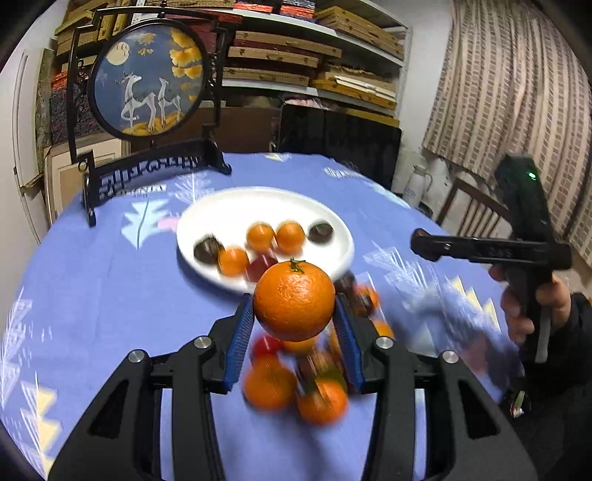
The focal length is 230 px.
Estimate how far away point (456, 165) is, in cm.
122.4
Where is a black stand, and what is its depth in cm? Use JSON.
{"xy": [147, 78], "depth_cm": 32.1}
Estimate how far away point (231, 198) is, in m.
0.401
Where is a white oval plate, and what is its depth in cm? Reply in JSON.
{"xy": [333, 222], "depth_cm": 38.2}
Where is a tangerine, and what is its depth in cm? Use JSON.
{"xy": [293, 300], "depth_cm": 10.4}
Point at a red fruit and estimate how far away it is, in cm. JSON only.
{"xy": [264, 346], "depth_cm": 18.9}
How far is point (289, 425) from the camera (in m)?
0.146
